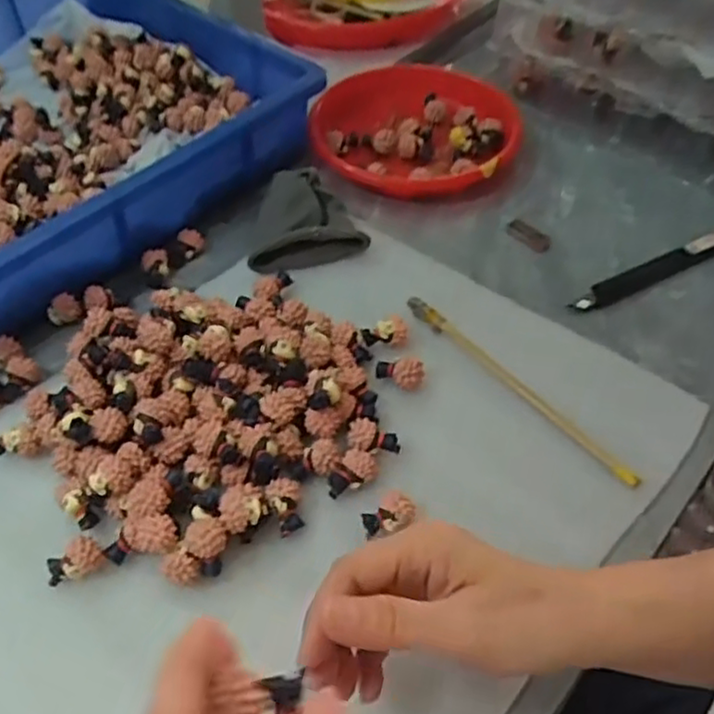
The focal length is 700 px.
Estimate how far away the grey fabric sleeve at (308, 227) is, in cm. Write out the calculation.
Endpoints: (260, 235), (369, 236)
Real span ≈ 8.2 cm
Apparent span = √((369 − 260)² + (236 − 235)²) = 109 px
Distance from the camera = focal length × real span ÷ apparent span = 700 × 8.2 ÷ 109 = 52.7 cm
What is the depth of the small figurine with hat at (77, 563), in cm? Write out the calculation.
Endpoints: (48, 581), (104, 552)
Real span ≈ 3.4 cm
Apparent span = √((104 − 48)² + (581 − 552)²) = 63 px
Distance from the camera = focal length × real span ÷ apparent span = 700 × 3.4 ÷ 63 = 37.8 cm
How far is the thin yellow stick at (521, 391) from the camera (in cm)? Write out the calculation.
Endpoints: (408, 298), (640, 485)
Real span ≈ 18.7 cm
Apparent span = √((640 − 408)² + (485 − 298)²) = 298 px
Distance from the camera = focal length × real span ÷ apparent span = 700 × 18.7 ÷ 298 = 43.9 cm
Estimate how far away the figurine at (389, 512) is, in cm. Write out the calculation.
Endpoints: (365, 536), (412, 501)
Real span ≈ 3.2 cm
Apparent span = √((412 − 365)² + (536 − 501)²) = 59 px
Distance from the camera = focal length × real span ÷ apparent span = 700 × 3.2 ÷ 59 = 38.0 cm
